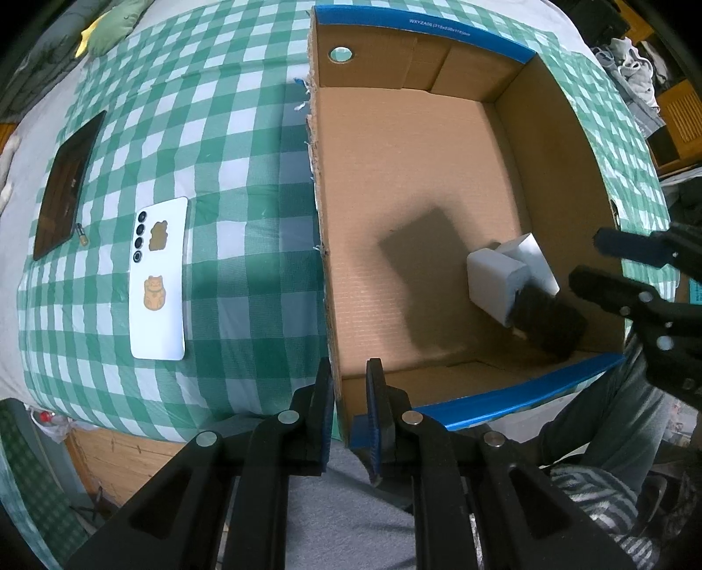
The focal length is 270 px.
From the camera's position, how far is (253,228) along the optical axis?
0.222 metres

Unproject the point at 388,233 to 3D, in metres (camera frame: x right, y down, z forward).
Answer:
(0.033, -0.053, 0.224)

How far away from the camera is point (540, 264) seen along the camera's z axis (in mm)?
180

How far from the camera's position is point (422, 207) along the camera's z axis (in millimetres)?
227

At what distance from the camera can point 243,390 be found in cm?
21.5

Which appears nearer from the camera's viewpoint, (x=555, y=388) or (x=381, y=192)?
(x=555, y=388)

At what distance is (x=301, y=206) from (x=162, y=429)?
10.72 inches

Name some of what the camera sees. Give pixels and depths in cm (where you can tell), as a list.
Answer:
- brown wooden panel [118, 451]
- phone [158, 280]: 21.4 cm
- box [417, 184]: 22.8 cm
- grey sheet [10, 358]
- green-and-white checked cloth [228, 131]: 22.5 cm

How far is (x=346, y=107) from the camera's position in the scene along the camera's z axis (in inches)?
8.99

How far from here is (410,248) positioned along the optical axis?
224 mm

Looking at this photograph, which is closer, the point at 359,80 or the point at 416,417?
the point at 416,417

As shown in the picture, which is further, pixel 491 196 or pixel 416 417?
pixel 491 196

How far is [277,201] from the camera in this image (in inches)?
8.84

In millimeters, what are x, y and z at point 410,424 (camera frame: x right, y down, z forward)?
(19, 40, 75)

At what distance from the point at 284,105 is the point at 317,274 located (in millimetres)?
191

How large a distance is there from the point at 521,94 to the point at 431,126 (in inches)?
4.77

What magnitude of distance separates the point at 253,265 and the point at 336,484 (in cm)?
19.7

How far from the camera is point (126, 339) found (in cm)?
20.9
